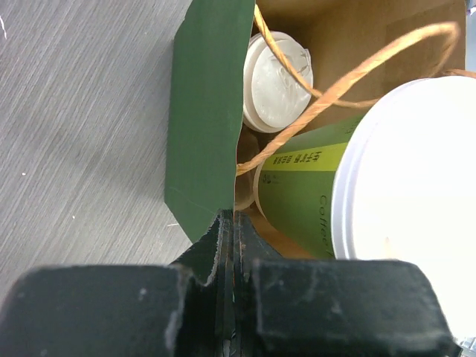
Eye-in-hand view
L/R of the cardboard carrier at pixel (209, 31) w.r.t. gripper: Left.
remaining stroke from the gripper tips to the cardboard carrier at pixel (209, 31): 111 mm.
